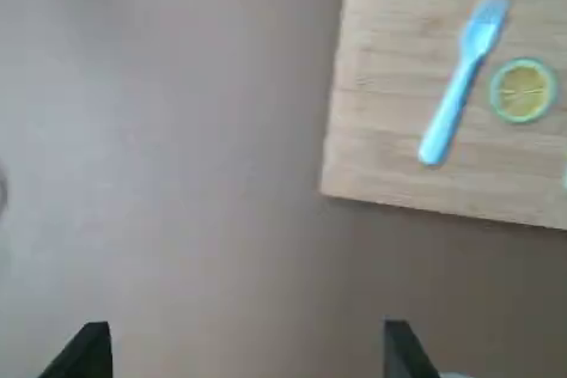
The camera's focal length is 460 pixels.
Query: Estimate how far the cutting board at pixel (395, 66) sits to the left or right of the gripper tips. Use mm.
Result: 122 millimeters right
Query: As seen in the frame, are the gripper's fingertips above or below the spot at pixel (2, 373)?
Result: above
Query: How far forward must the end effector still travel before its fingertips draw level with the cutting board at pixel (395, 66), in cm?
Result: 30.6 centimeters
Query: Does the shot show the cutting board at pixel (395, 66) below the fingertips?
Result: no
